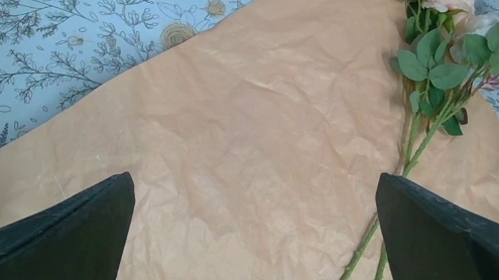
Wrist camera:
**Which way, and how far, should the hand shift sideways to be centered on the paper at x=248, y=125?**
1.0 centimeters left

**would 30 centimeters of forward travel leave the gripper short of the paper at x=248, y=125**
nope

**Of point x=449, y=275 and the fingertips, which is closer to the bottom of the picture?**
point x=449, y=275

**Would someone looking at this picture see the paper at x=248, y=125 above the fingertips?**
yep

